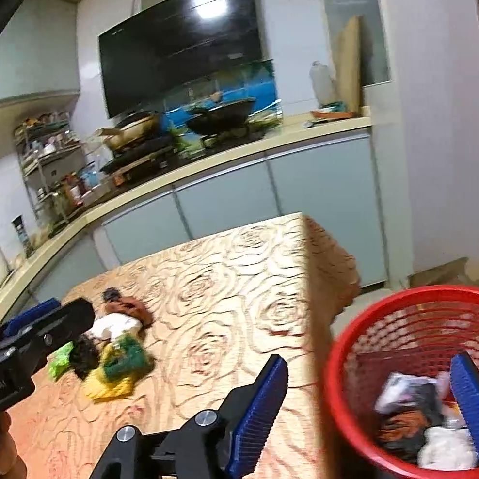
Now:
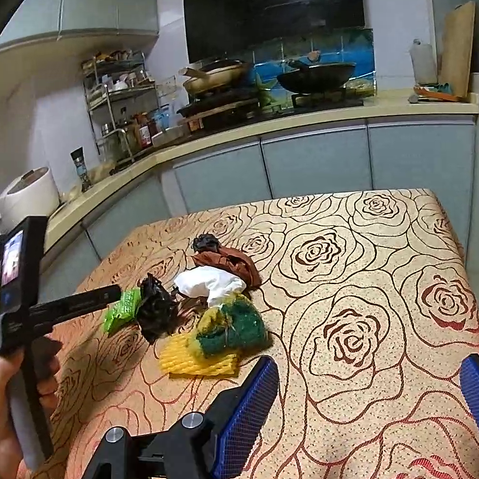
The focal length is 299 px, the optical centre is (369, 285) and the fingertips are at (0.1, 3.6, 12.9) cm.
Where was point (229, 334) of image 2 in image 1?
[122, 362]
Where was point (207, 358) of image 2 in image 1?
[110, 382]
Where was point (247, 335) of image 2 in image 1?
[134, 361]
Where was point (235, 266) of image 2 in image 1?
[130, 311]
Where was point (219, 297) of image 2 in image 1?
[119, 336]
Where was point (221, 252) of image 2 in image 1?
[121, 301]
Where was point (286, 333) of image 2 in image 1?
[164, 357]
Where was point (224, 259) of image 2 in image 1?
[122, 306]
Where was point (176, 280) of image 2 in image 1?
[93, 328]
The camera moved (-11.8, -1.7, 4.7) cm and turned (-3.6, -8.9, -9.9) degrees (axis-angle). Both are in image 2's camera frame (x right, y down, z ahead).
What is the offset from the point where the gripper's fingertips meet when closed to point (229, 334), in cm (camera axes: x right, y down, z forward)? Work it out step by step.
Match in image 1: (122, 362)
Lens distortion: too large to triangulate
Depth ≈ 22.2 cm
Right of the camera ≈ -11.4 cm
Down from the camera ≈ 4.0 cm
From the fingertips = (right, down, depth) - fingertips = (-11.4, 4.0, 22.2) - (0.1, 3.6, 12.9) = (-11.5, 0.4, 9.3) cm
Between the fingers? no
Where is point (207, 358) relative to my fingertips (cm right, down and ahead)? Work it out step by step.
Match in image 1: (110, 382)
Lens distortion: too large to triangulate
Depth ≈ 20.9 cm
Right of the camera ≈ -13.0 cm
Down from the camera ≈ 5.9 cm
From the fingertips = (right, down, depth) - fingertips = (-13.0, 5.9, 20.9) - (0.1, 3.6, 12.9) = (-13.1, 2.3, 8.0) cm
Between the fingers? no
